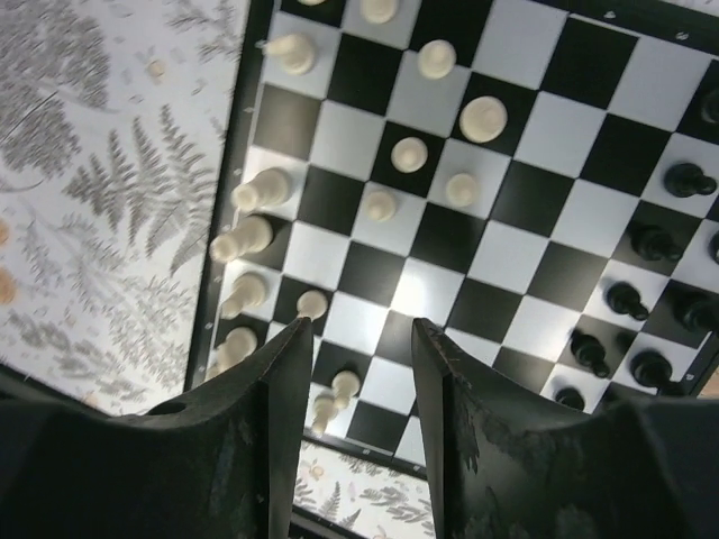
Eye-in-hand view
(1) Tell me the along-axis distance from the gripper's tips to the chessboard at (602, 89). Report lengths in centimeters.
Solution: 11 cm.
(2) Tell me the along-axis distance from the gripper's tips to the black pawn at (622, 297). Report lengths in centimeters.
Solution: 5 cm.
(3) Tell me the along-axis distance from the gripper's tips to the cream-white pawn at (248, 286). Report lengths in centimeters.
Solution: 7 cm.
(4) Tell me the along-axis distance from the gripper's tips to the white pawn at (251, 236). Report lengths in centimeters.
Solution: 8 cm.
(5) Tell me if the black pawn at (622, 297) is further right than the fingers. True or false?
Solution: True.
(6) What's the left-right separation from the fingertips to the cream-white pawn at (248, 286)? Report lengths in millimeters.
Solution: 62 mm to the left.
